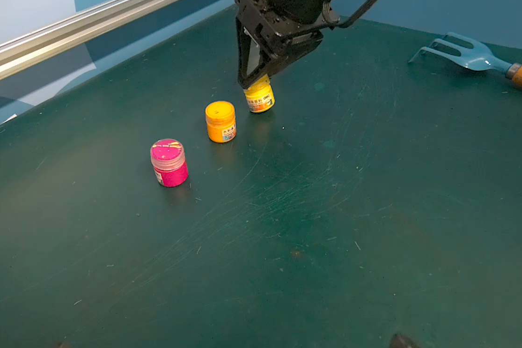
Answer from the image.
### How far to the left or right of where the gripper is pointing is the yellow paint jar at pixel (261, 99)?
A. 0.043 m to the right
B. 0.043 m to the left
A

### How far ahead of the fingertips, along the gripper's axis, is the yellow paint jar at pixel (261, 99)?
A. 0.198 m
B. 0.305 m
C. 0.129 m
B

